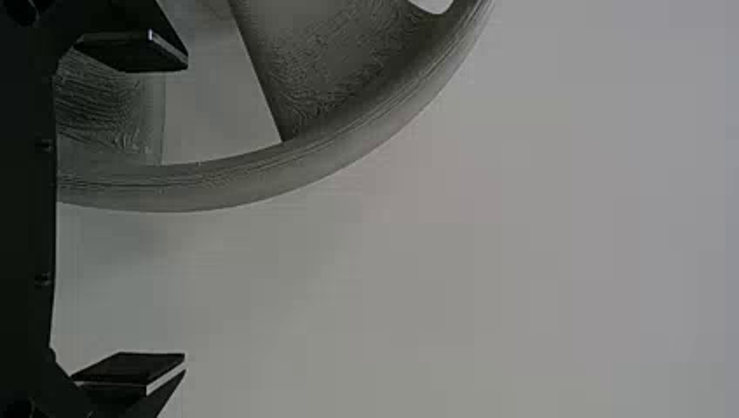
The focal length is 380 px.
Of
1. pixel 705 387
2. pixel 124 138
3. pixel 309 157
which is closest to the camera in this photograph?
pixel 309 157

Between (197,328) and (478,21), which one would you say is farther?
(197,328)

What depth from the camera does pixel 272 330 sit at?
227 mm

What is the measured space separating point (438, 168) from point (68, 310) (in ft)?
0.798

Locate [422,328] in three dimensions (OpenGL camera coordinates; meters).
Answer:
(0.031, -0.070, -0.227)

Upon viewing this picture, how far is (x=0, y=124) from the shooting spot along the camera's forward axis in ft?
0.224

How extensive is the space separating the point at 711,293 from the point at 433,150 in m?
0.192

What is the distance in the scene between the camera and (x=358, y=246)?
0.230 m

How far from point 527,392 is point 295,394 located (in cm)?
13.9

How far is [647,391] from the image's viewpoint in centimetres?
22.4

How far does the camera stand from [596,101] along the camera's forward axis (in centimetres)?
23.5

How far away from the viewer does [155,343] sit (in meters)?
0.227

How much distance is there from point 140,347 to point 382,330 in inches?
5.81

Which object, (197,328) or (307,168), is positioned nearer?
(307,168)

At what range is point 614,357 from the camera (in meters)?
0.225

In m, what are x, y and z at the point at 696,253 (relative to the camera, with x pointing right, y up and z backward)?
(0.200, -0.025, -0.229)

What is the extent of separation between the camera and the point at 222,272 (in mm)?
229

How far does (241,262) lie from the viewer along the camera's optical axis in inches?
9.05

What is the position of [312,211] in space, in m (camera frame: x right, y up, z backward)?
(-0.036, 0.001, -0.232)

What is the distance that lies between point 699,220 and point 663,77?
0.304 feet

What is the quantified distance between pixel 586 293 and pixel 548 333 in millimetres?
34

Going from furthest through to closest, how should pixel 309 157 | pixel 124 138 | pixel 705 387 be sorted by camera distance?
pixel 705 387 → pixel 124 138 → pixel 309 157

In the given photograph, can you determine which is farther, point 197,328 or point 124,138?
point 197,328
